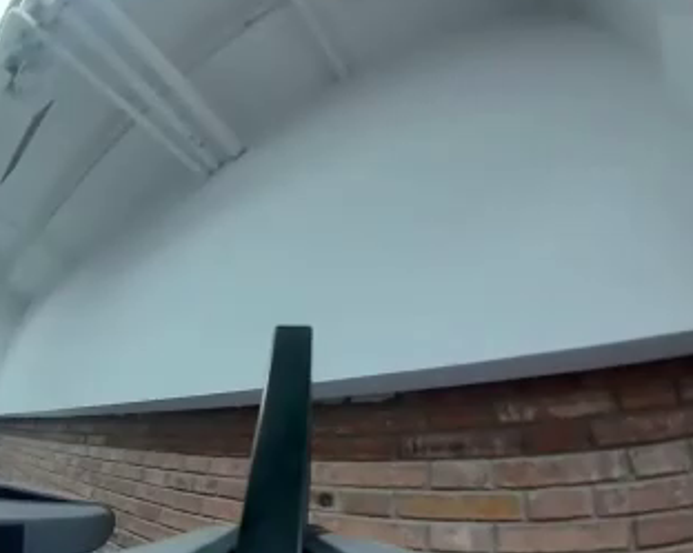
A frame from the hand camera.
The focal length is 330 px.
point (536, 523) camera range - 46 cm.
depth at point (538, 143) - 85 cm.
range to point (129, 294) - 147 cm.
